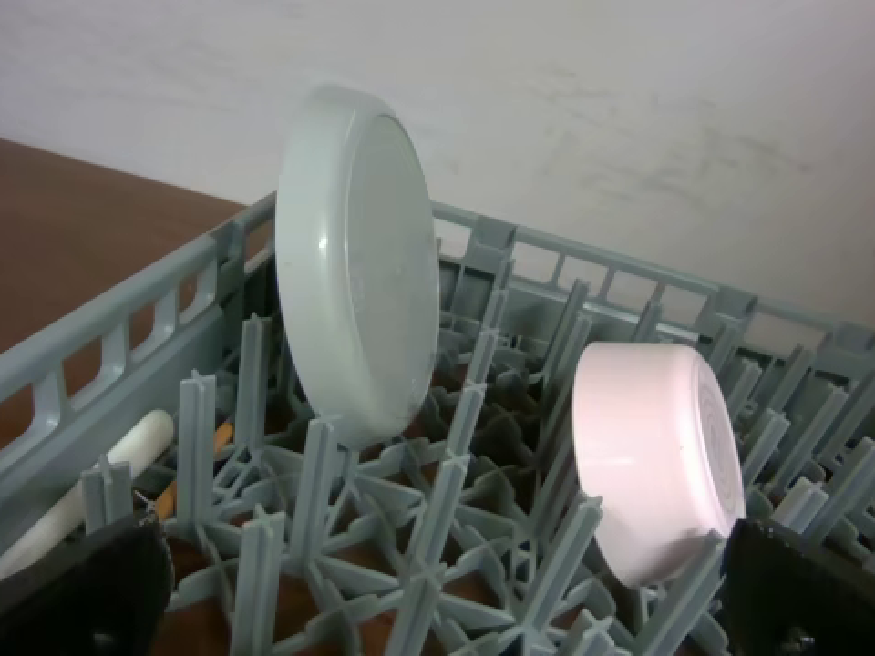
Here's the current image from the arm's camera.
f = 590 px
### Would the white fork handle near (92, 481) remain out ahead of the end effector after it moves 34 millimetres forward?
yes

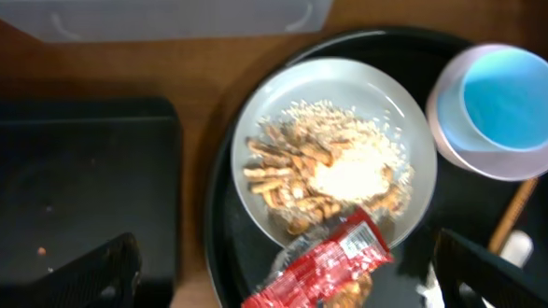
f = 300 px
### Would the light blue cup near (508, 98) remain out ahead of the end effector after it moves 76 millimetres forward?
yes

